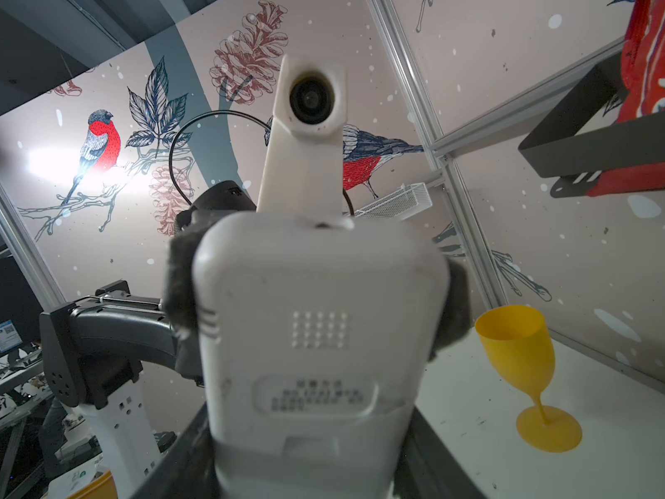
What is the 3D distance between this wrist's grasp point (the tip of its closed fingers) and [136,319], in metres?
0.260

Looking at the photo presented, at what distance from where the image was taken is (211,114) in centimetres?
66.7

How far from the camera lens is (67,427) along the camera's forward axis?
106.4cm

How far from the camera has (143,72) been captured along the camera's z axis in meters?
0.637

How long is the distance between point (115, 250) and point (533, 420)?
92.2cm

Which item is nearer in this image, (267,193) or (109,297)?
(267,193)

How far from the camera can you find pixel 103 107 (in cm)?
63.4

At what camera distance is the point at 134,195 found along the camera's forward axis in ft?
2.190

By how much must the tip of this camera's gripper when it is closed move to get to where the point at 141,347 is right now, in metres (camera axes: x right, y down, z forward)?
(-0.188, 0.045, 0.178)

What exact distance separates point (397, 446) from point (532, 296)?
71.9 centimetres

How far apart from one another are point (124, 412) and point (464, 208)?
0.769 m

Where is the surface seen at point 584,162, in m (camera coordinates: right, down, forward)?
(0.208, -0.068, 0.251)

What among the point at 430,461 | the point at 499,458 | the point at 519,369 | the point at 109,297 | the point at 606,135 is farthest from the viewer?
the point at 499,458

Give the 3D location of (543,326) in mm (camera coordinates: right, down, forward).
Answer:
(263, 91, 379)

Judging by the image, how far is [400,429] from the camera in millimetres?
71

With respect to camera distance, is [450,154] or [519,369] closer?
[519,369]

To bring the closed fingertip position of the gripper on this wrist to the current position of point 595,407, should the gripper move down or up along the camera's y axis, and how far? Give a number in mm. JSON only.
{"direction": "down", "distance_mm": 163}

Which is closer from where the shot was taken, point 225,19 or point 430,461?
point 430,461

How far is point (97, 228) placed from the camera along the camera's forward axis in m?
0.666

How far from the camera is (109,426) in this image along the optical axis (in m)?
0.337

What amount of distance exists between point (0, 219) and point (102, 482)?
0.652m

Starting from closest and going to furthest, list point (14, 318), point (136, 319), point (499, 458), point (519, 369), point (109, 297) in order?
point (136, 319), point (109, 297), point (519, 369), point (499, 458), point (14, 318)

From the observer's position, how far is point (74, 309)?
300 millimetres

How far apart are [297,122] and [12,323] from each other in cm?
110.1

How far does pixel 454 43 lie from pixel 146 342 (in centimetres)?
67.5

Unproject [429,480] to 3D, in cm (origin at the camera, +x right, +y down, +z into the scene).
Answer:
(2.1, 4.8, 6.5)

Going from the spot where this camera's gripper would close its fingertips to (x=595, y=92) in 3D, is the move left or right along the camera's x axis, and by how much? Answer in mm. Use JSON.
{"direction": "right", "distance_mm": 276}
